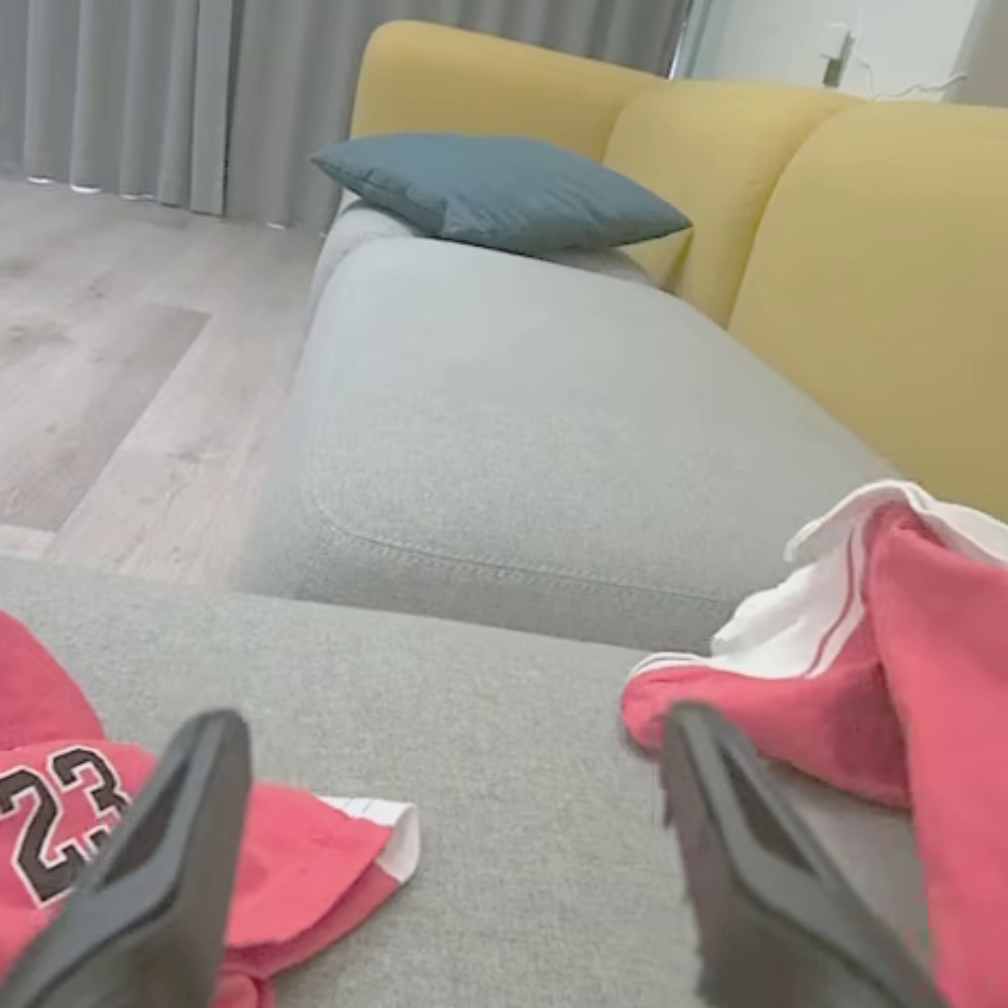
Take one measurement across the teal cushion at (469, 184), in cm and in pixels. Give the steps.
Actual size ≈ 64.5 cm
Endpoints: (316, 154), (684, 228)
Apparent size = √((684 - 316)² + (228 - 154)²) = 375 px
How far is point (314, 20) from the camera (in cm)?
329.2
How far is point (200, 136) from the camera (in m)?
3.40
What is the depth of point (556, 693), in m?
0.42
